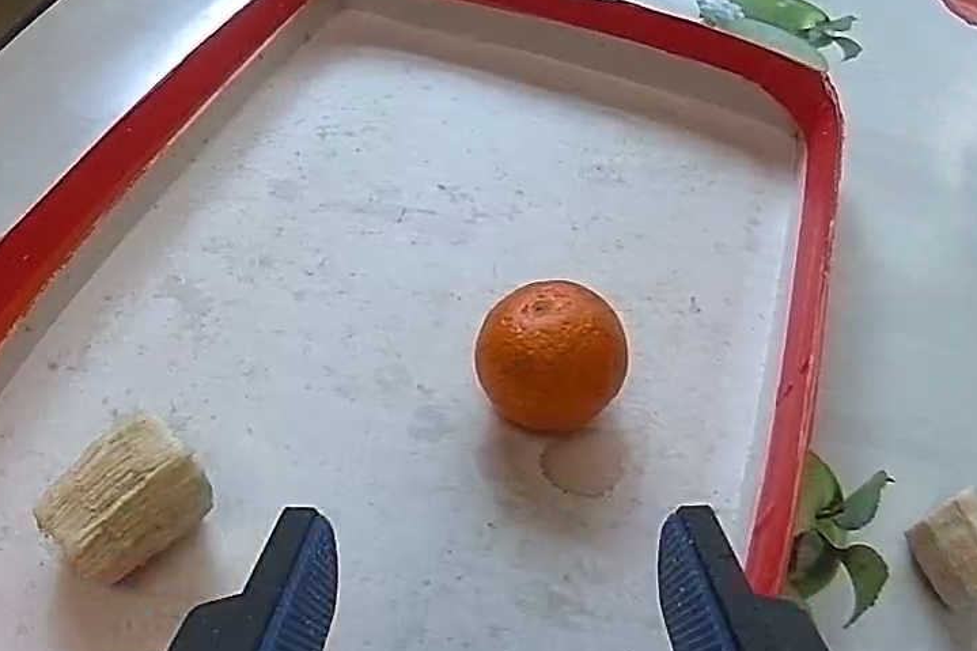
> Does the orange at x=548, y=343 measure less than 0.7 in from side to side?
no
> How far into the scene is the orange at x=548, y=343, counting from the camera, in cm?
19.1
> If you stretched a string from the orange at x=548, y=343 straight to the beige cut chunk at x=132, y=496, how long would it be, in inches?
3.9
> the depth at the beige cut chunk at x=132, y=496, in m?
0.161
